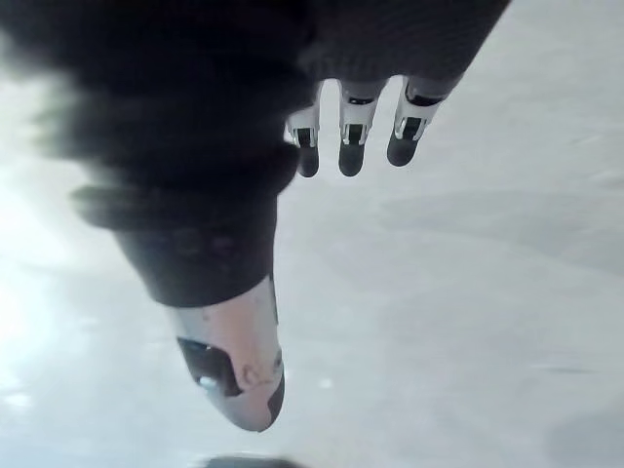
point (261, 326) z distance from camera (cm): 6.9
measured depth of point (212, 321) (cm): 6.4
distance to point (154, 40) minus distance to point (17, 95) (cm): -14.2
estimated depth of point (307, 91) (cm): 4.9
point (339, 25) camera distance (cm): 4.3
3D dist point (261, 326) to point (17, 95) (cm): 22.2
